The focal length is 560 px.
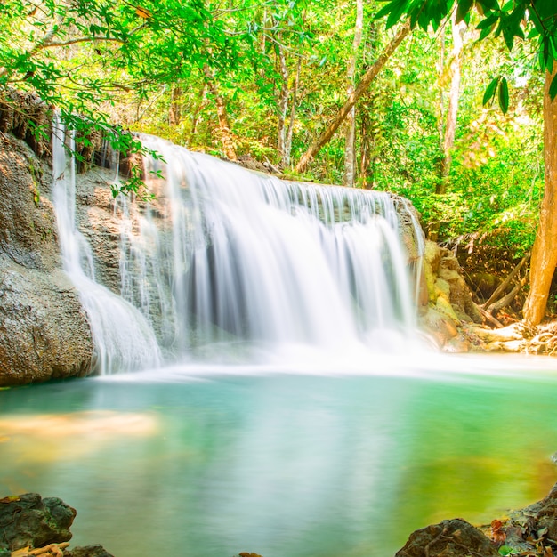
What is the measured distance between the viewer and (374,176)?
60.1 ft

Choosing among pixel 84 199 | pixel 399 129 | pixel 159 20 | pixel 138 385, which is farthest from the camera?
pixel 399 129

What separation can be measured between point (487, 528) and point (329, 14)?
53.3ft

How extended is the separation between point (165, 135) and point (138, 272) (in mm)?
10721

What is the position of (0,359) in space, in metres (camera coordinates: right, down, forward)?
(-2.76, 0.80, 5.55)

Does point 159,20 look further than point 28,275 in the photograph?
No

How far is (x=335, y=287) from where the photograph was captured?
11156 millimetres

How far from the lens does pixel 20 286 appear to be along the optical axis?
5.93 m

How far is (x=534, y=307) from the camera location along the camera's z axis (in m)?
12.5

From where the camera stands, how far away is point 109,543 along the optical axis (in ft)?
7.67

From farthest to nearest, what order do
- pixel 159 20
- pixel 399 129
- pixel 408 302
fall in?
pixel 399 129, pixel 408 302, pixel 159 20

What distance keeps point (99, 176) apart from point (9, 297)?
3.12 m

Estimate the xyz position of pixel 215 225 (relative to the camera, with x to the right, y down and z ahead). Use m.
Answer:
(-1.03, -0.87, 9.22)

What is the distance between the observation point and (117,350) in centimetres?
682

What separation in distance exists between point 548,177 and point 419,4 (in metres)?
10.8

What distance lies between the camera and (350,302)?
11469mm

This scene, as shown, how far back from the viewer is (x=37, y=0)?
1706cm

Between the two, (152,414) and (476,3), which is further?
(152,414)

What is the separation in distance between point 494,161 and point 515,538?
50.2 ft

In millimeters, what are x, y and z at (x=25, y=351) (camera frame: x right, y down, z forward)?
(-2601, 754, 5742)

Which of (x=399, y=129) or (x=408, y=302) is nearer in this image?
(x=408, y=302)

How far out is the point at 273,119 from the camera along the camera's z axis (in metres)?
16.9

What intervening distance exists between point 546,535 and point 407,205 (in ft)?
37.4
